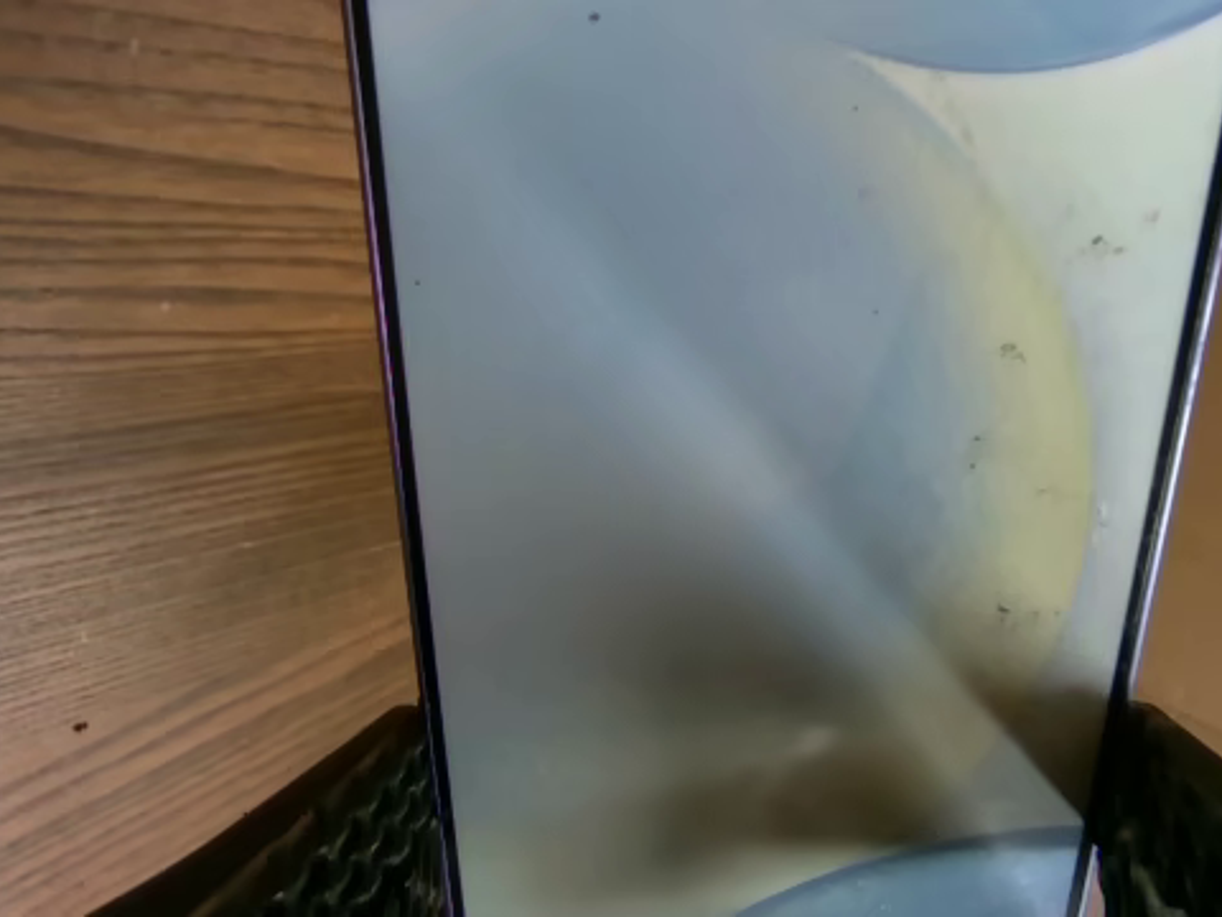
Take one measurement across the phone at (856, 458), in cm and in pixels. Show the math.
True size ≈ 7.5 cm
Edge pixels: (398, 458), (1179, 458)
Size in pixels = 1179 - 398 = 781 px
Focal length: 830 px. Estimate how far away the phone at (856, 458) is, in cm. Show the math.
Distance = focal length × true size / size in pixels = 830 × 7.5 / 781 = 8.0 cm
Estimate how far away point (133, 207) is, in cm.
17.9
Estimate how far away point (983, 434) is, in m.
0.08
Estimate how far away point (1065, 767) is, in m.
0.09
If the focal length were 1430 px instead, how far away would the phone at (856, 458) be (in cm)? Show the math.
Distance = focal length × true size / size in pixels = 1430 × 7.5 / 781 = 13.7 cm
